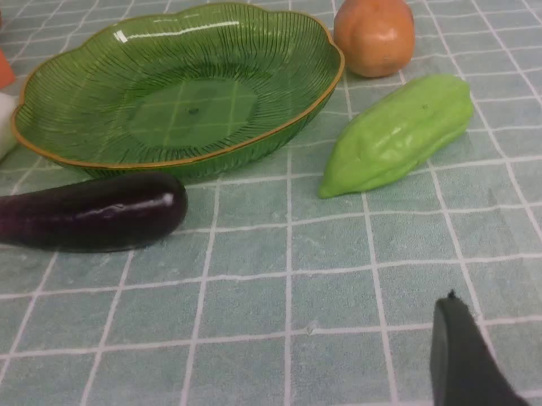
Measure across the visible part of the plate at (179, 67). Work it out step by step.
Actual size ≈ 23.8 cm
Edges: (15, 127), (343, 67)
Size in the image = √((343 − 15)² + (127 − 67)²) = 333 px
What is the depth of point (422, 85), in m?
0.338
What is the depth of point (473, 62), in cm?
44.0
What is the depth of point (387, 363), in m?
0.240
